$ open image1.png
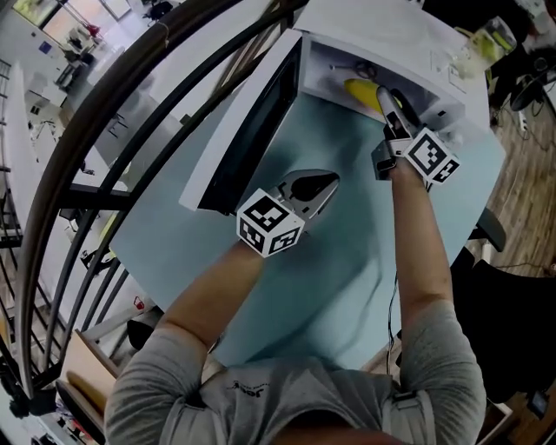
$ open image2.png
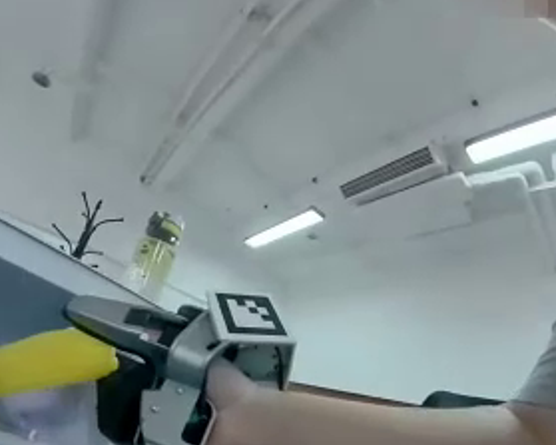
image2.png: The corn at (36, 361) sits 0.16 m from the camera.
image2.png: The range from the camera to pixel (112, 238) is 3.63 m.
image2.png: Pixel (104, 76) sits 2.88 m from the camera.
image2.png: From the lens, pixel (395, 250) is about 3.91 m away.
